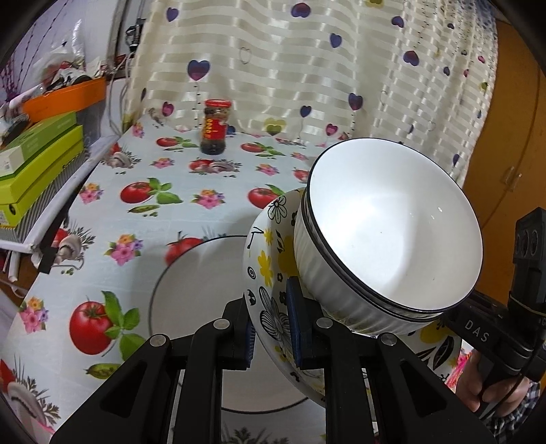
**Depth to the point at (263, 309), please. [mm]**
Around 90 mm.

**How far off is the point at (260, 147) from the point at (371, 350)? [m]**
Around 0.609 m.

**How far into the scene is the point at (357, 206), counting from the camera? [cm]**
Around 13.2 cm.

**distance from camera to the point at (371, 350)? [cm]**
Around 6.3 cm.

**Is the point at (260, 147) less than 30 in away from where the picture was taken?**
Yes.

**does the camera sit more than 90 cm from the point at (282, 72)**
No.

